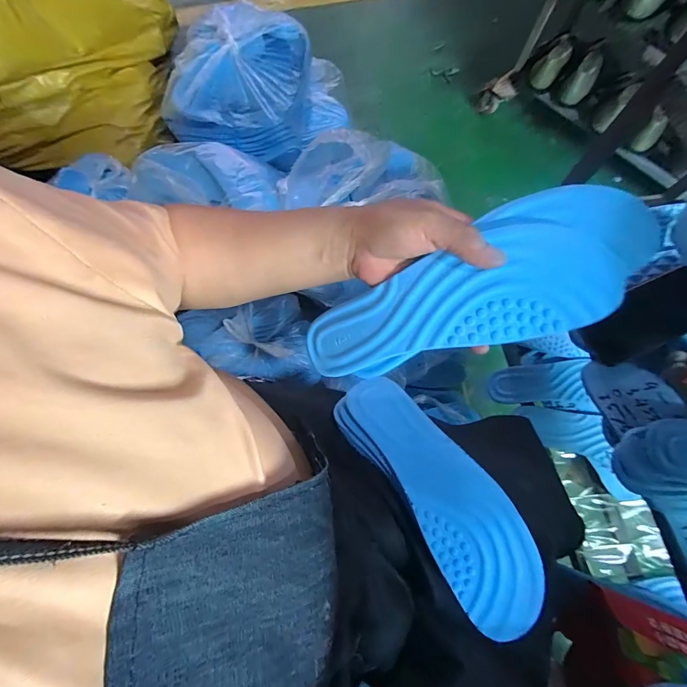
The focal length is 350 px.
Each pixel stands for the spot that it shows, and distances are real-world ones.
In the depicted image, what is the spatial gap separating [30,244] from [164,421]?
9.9cm

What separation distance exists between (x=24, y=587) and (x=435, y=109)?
148.5cm

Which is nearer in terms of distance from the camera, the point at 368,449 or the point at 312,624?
the point at 312,624

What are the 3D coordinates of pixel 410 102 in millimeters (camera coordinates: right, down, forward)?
(233, -847, 1242)

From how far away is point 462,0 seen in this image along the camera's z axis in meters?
1.336

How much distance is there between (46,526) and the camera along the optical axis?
138mm

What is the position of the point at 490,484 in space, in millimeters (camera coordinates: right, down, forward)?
(135, 130, 326)

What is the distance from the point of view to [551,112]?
3.375 ft

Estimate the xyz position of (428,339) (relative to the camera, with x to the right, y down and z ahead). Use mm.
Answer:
(67, -3, 282)

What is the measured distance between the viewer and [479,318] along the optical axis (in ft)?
0.878

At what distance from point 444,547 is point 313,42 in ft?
5.920

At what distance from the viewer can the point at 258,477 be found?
21.2 cm

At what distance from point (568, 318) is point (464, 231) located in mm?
99

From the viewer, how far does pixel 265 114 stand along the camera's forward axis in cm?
76.2

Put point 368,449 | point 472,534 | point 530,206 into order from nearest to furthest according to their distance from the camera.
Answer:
1. point 530,206
2. point 472,534
3. point 368,449

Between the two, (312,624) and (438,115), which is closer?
(312,624)

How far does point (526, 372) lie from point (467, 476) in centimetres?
35.6

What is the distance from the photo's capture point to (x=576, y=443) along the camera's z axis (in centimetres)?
57.8

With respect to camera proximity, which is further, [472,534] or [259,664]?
[472,534]

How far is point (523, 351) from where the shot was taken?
63.7 centimetres

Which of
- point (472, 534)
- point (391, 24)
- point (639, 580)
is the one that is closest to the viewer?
point (472, 534)

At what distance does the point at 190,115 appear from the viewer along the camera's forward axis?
789mm

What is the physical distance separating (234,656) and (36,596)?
0.103m
